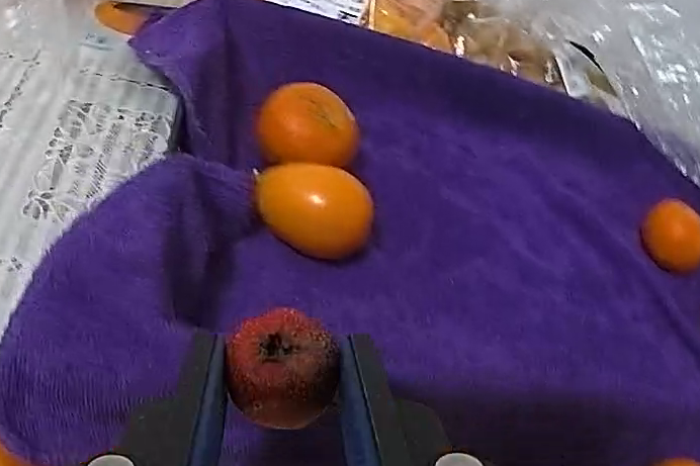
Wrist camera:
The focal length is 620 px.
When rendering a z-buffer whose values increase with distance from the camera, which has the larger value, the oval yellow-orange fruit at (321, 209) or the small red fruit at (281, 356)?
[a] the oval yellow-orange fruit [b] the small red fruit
a

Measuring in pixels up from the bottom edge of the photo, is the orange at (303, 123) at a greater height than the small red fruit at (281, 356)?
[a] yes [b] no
a

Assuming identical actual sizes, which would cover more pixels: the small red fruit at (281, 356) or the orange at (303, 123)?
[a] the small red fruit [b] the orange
a

